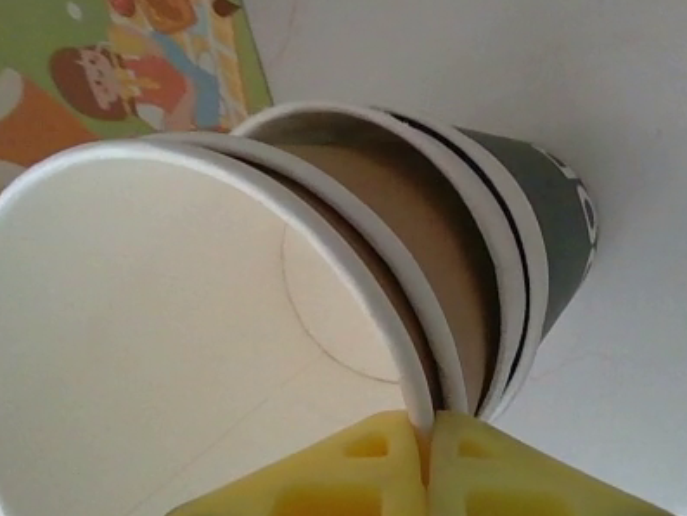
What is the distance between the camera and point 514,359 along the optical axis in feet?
0.45

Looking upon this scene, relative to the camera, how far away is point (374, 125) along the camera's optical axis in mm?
129

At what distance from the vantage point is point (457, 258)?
0.379 ft

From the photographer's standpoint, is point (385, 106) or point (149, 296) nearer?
point (149, 296)

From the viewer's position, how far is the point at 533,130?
24.5 centimetres

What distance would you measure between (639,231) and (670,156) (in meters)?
0.03

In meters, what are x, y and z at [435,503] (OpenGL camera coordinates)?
(0.009, -0.024, -0.069)

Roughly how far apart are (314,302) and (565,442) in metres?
0.14

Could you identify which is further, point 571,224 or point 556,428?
point 556,428

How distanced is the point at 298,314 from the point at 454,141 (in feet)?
0.21

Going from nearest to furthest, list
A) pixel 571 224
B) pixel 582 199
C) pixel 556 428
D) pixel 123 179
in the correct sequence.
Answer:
pixel 123 179 < pixel 571 224 < pixel 582 199 < pixel 556 428

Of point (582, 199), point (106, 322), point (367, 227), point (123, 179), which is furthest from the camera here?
point (582, 199)

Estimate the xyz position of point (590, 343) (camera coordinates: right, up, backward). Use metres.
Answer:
(0.091, -0.032, -0.245)

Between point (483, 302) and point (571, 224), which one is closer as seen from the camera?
point (483, 302)

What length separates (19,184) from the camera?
0.346 feet

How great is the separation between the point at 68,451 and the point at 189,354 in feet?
0.10

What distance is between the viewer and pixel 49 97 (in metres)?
0.23

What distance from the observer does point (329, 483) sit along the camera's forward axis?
7.5 cm

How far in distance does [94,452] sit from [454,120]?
179 mm

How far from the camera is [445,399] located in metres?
0.10

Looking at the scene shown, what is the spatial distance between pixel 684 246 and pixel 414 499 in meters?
0.19

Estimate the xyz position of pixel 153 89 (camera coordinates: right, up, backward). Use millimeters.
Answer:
(-73, 65, -265)

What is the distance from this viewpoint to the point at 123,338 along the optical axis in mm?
146
